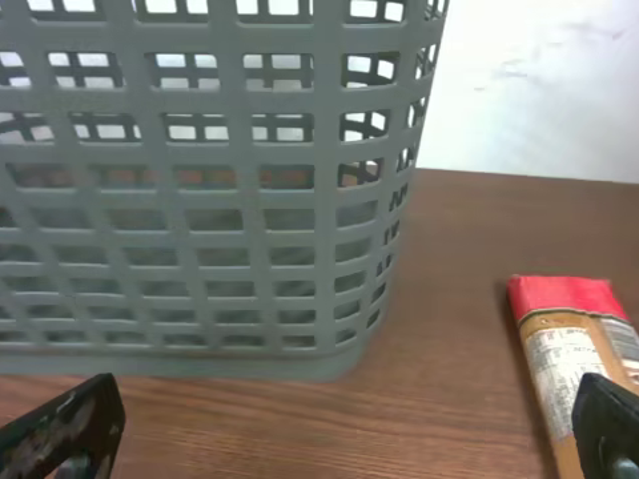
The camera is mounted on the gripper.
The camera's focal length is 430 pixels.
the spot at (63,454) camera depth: 7.6 centimeters
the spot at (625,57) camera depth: 48.1 centimeters
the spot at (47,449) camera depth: 7.2 centimeters
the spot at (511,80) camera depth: 52.1 centimeters
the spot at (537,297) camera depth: 32.5 centimeters
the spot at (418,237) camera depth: 45.6 centimeters
